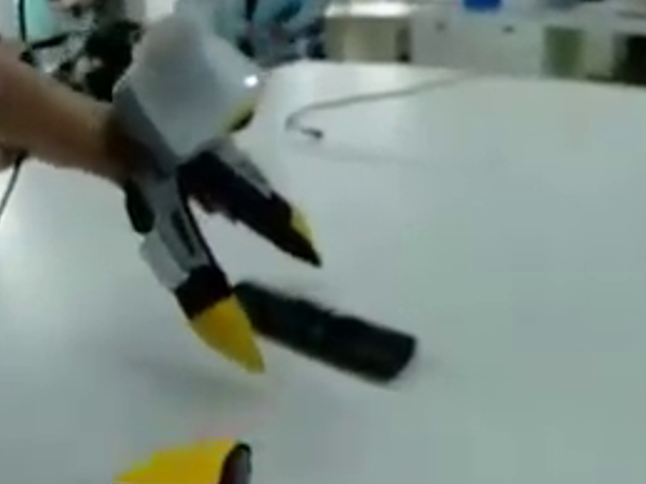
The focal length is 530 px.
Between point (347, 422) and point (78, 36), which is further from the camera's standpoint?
point (78, 36)

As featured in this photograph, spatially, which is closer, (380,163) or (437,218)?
(437,218)

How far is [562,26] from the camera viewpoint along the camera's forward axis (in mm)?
2460

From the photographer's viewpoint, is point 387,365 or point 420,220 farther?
point 420,220

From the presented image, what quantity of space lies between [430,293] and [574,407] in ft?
0.482

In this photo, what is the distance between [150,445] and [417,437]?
15.3 cm

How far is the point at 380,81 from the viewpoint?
106.4cm

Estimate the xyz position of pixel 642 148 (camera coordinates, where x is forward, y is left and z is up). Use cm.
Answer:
(59.9, -41.8, 12.2)

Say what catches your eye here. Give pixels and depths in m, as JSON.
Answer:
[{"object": "remote control", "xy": [327, 333], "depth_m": 0.340}]

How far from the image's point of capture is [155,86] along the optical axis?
0.271 meters

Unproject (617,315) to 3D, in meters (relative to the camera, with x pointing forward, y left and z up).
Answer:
(0.323, -0.200, -0.055)

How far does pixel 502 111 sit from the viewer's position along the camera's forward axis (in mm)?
804

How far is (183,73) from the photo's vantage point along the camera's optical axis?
27.3 cm

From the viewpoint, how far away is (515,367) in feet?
0.984

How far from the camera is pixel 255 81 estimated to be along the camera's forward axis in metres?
0.294

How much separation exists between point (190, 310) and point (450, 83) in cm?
85.3

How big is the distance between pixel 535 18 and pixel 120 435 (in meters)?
2.763

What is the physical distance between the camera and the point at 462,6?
3079mm
